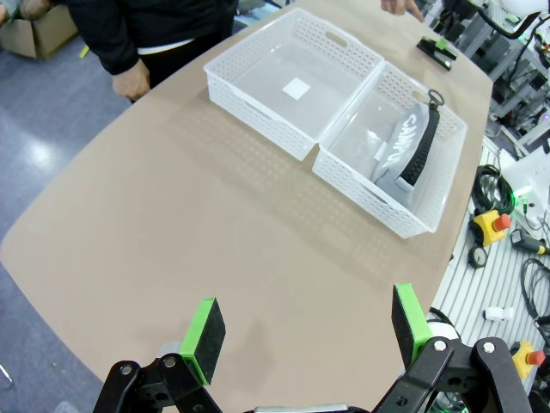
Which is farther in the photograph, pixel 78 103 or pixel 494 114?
pixel 494 114

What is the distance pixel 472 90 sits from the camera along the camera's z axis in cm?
72.6

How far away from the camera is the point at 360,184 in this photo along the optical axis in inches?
17.35

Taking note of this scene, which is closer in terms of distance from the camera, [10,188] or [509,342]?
[509,342]

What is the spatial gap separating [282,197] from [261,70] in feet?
0.868

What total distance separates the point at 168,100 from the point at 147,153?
112 millimetres

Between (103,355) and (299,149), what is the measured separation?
16.05 inches

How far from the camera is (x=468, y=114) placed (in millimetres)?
674

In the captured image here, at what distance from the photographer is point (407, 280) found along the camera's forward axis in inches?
18.23

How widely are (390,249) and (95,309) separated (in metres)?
0.445

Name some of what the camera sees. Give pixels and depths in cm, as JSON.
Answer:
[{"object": "pouch", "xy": [411, 145], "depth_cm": 47.3}, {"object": "baskets", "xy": [259, 107], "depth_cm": 43.1}]

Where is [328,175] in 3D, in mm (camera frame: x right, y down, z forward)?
(80, -55, 480)

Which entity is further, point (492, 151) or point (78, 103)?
point (78, 103)

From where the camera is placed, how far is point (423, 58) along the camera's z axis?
2.351ft

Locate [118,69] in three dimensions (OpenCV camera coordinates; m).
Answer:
(-0.332, -0.296, 0.547)

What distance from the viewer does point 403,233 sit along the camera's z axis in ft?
1.555

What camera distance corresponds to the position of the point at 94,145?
43.3cm

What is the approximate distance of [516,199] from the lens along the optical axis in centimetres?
74.6
